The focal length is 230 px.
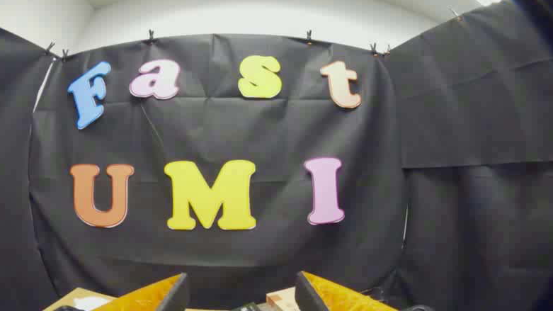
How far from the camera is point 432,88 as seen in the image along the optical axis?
796 millimetres

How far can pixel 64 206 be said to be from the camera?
0.662 m

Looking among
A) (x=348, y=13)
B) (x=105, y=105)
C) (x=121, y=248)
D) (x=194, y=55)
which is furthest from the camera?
(x=348, y=13)

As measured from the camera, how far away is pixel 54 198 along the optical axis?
0.645m

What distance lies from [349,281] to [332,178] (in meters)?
0.559

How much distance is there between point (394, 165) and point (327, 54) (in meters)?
0.745

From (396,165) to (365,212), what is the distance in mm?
295

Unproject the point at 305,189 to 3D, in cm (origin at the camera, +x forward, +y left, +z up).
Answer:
(92.2, -12.0, -15.7)

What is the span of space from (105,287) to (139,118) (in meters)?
0.911

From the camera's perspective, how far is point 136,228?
753 mm

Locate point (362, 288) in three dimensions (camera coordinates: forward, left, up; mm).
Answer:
(847, -434, -702)

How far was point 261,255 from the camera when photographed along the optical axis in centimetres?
82.6

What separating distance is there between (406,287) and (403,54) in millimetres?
1321

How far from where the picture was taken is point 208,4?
44.57 inches

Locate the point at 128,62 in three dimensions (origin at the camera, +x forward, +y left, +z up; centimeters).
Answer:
(89.8, 73.3, 57.5)

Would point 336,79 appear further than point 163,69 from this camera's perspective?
Yes

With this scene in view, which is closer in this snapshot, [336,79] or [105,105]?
[105,105]

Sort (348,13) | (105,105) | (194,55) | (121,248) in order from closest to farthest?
(121,248) → (105,105) → (194,55) → (348,13)

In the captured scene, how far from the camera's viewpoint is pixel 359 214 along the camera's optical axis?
930 mm

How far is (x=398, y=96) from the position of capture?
1043 millimetres

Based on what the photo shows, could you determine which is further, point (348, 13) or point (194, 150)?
point (348, 13)

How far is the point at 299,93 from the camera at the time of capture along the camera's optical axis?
3.367 feet

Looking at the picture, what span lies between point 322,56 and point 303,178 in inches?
30.06
